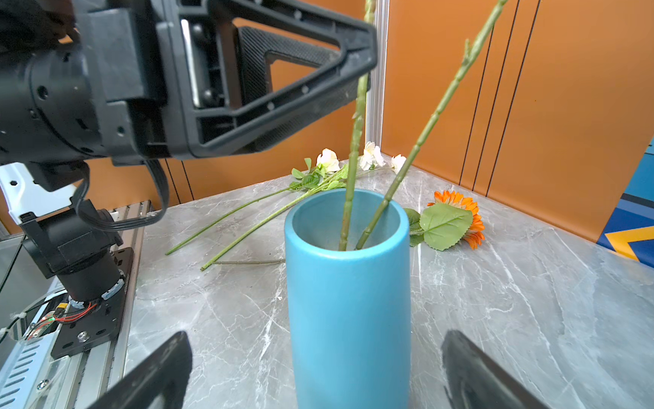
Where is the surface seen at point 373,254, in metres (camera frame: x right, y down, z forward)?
(0.021, 0.022, 0.122)

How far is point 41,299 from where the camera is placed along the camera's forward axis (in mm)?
385

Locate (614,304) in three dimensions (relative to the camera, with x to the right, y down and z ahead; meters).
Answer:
(0.377, 0.123, 0.355)

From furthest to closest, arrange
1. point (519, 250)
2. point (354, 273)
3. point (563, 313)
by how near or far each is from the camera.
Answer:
point (519, 250), point (563, 313), point (354, 273)

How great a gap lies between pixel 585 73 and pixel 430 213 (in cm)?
33.4

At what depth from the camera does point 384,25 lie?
29.78 inches

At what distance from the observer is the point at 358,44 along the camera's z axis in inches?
3.91

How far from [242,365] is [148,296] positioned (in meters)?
0.203

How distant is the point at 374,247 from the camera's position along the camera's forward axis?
124mm

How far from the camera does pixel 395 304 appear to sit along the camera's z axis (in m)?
0.140

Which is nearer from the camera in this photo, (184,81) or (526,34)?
(184,81)

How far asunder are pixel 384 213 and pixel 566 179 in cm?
53.9

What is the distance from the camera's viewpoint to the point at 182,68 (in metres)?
0.090

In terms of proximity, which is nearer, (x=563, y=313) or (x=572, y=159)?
(x=563, y=313)

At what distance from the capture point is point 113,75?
84mm

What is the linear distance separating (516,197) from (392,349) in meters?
0.588

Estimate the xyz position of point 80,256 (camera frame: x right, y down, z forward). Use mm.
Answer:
(-327, 64, 323)

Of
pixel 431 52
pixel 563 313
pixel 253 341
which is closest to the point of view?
pixel 253 341

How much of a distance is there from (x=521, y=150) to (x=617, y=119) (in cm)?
13.9

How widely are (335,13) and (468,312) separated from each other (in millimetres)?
373

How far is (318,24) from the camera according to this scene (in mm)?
98

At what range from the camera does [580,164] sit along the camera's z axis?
18.79 inches

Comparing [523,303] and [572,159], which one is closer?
[523,303]
